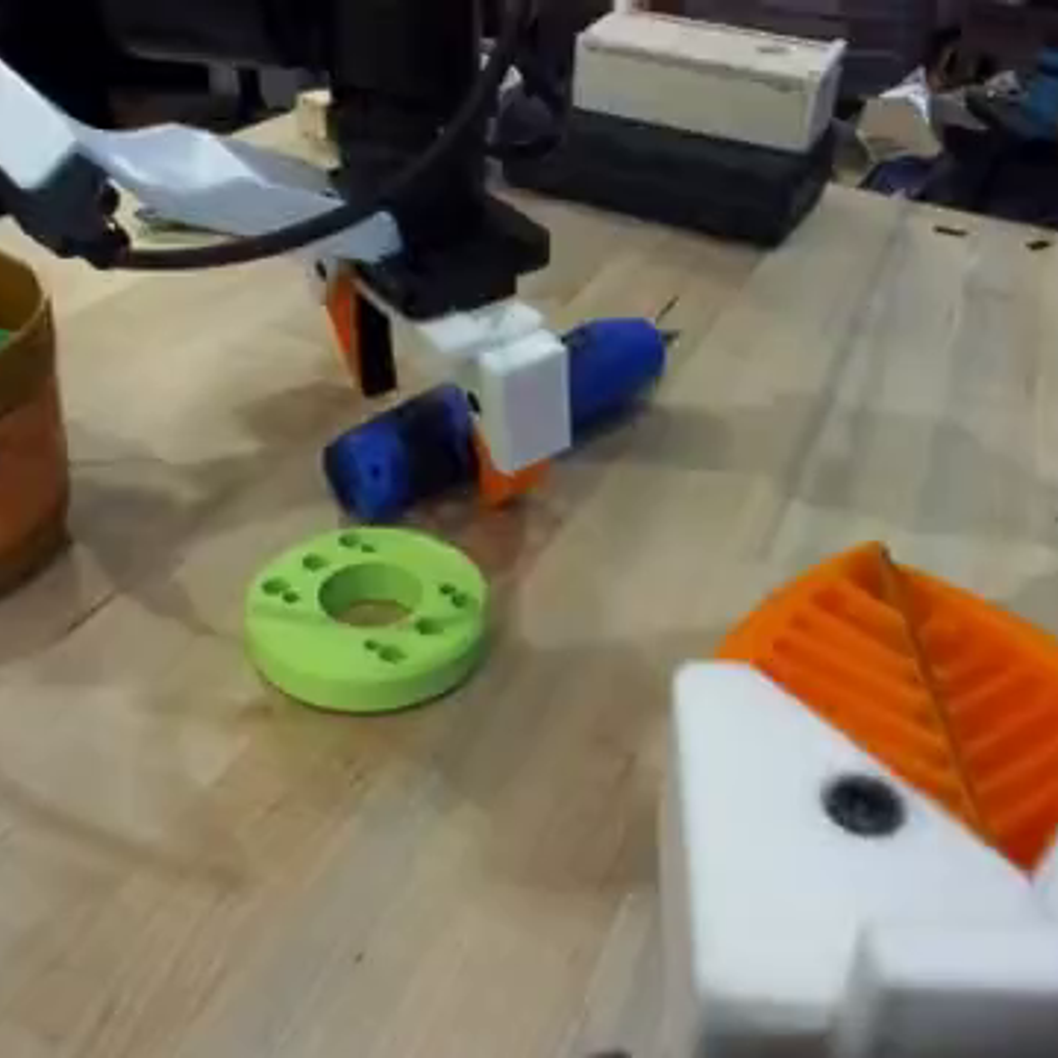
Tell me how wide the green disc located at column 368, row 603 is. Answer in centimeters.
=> 8.4 cm, roughly.
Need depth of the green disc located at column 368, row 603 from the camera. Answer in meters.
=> Somewhere near 0.417 m.
